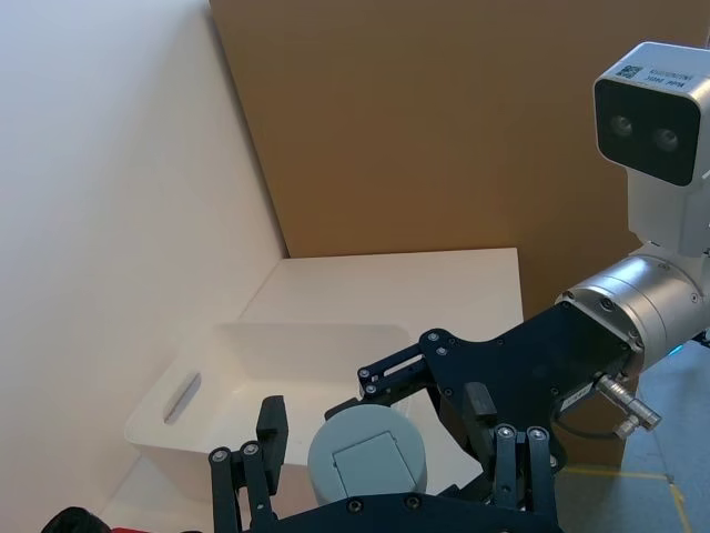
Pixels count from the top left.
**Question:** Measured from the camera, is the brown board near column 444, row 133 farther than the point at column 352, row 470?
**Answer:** Yep.

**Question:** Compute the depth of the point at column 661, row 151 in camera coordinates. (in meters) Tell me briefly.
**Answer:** The camera is 0.168 metres from the point at column 661, row 151.

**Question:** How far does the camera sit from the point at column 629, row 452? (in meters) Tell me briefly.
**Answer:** Close to 1.086 metres.

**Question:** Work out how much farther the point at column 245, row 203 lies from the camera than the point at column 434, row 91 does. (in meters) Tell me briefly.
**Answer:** Just about 0.134 metres.

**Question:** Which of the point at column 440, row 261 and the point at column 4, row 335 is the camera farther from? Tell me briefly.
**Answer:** It's the point at column 440, row 261.

